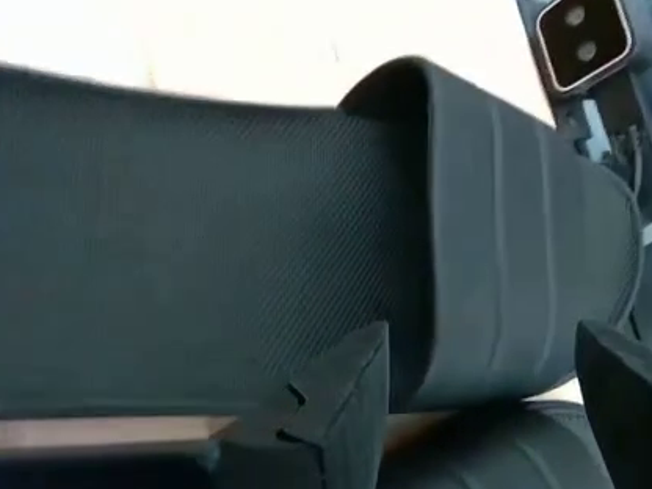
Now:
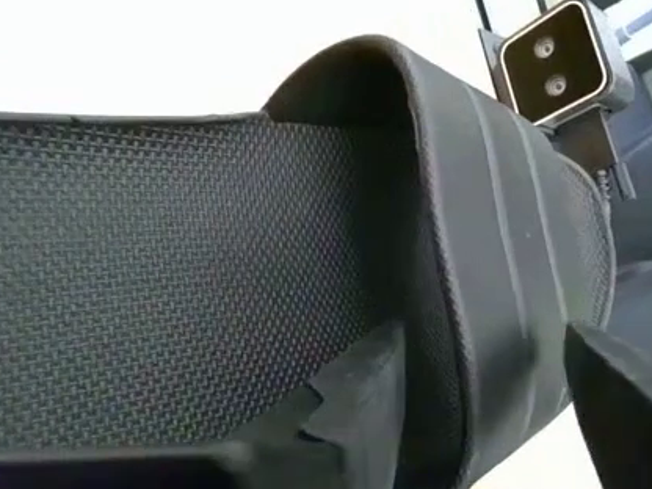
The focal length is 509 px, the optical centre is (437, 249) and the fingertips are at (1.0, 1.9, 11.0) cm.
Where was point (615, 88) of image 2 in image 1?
[640, 50]
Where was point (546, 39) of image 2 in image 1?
[576, 8]
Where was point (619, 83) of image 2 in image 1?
[645, 46]
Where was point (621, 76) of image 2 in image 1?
[646, 38]
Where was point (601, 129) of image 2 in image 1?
[630, 89]
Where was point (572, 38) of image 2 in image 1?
[600, 6]
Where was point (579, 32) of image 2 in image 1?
[606, 0]
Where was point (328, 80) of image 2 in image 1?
[385, 88]
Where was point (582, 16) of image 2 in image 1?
out of view
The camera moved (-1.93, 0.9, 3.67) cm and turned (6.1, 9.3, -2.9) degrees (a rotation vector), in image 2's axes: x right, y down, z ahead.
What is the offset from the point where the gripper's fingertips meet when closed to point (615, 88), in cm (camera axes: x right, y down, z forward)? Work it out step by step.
In image 1: (640, 50)
Lens distortion: small
With the camera's turn undone = (640, 50) rotated by (-6.1, -9.3, 2.9) degrees = (552, 126)
Shift in x = 552 − 615 = -63 px
Pixels from centre = 552 − 437 = 115 px
Depth = (focal length × move right − pixels from centre × move ahead) ÷ shift = (509 × (-1.93) − 115 × 3.67) ÷ (-63) = (-982.37 − 422.05) ÷ (-63) = -1404.42 ÷ (-63) = 22.3 cm
Right of the camera = (x − centre x) × depth ÷ focal length = (615 − 437) × 22.3 ÷ 509 = 7.8 cm
Down from the camera = (y − centre y) × depth ÷ focal length = (88 − 249) × 22.3 ÷ 509 = -7.1 cm
Offset = (right, down, depth) − fingertips = (7.8, -7.1, 22.3) − (1.0, 1.9, 11.0) = (6.8, -9.0, 11.3) cm
Would closing now pinch that exact spot? no
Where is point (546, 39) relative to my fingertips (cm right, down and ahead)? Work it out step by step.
In image 1: (576, 8)
Lens distortion: small
With the camera's turn undone = (576, 8) rotated by (-6.1, -9.3, 2.9) degrees = (496, 82)
Shift in x = 496 − 546 = -50 px
Pixels from centre = 496 − 437 = 59 px
Depth = (focal length × move right − pixels from centre × move ahead) ÷ shift = (509 × (-1.93) − 59 × 3.67) ÷ (-50) = (-982.37 − 216.53) ÷ (-50) = -1198.9 ÷ (-50) = 24.0 cm
Right of the camera = (x − centre x) × depth ÷ focal length = (546 − 437) × 24.0 ÷ 509 = 5.1 cm
Down from the camera = (y − centre y) × depth ÷ focal length = (39 − 249) × 24.0 ÷ 509 = -9.9 cm
Offset = (right, down, depth) − fingertips = (5.1, -9.9, 24.0) − (1.0, 1.9, 11.0) = (4.1, -11.8, 13.0) cm
Would closing now pinch that exact spot? no
